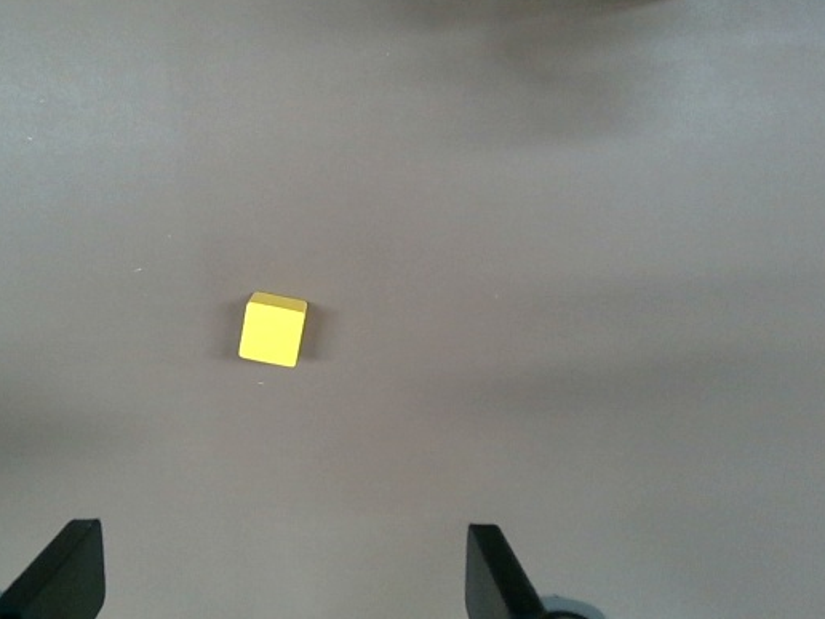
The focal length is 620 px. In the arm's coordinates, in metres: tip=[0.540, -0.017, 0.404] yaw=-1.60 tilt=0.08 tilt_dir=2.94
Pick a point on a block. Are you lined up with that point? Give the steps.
Block: pixel (272, 330)
Going straight down, the gripper lands at: (321, 292)
Error right in the picture: about -0.041 m
Error up in the picture: about -0.024 m
Picture right, in the arm's axes = (cos(yaw), sin(yaw)) = (cos(-1.60), sin(-1.60)) = (-0.029, -1.000)
Picture up, in the arm's axes = (-sin(yaw), cos(yaw)) = (1.000, -0.029)
Move = error right * picture right + error up * picture up = -0.041 * (-0.029, -1.000) + (-0.024) * (1.000, -0.029) = (-0.023, 0.042) m
Target = tip + move = (0.540, -0.017) + (-0.023, 0.042) = (0.517, 0.025) m
Length of the move = sqrt((-0.023)^2 + 0.042^2) = 0.048 m
Lined up (within 0.02 m)? 0.048 >= 0.02, so no
